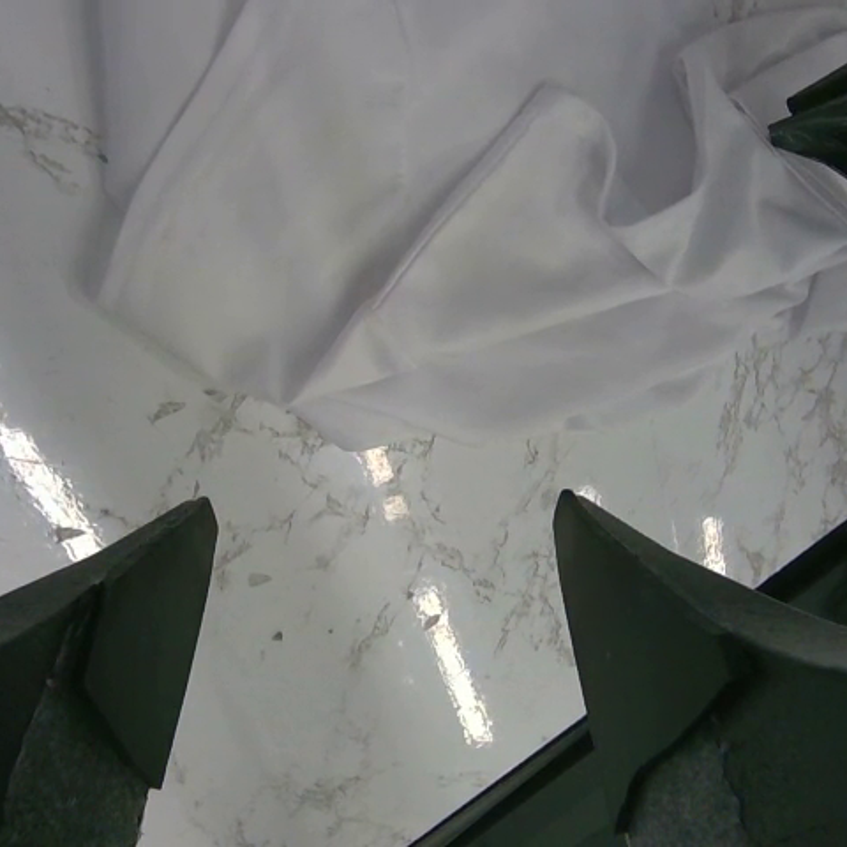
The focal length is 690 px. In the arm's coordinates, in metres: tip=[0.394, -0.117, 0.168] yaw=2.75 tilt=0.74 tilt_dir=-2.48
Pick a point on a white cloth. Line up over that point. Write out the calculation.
White cloth: at (461, 219)
Going straight down, the gripper lands at: (234, 390)
Gap right in the image ≈ 0.100 m
Gap up in the image ≈ 0.067 m
Image right, in the arm's axes = (cos(yaw), sin(yaw)) = (cos(2.75), sin(2.75)) = (-0.924, 0.382)
Image up, in the arm's axes = (-sin(yaw), cos(yaw)) = (-0.382, -0.924)
Move = gap right × image right + gap up × image up = 0.100 × (-0.924, 0.382) + 0.067 × (-0.382, -0.924) = (-0.118, -0.024) m
New position = tip + move = (0.394, -0.117) + (-0.118, -0.024) = (0.276, -0.141) m
Length of the move = √((-0.118)² + (-0.024)²) = 0.120 m
Already lined up (within 0.02 m)? 0.120 ≥ 0.02, so no
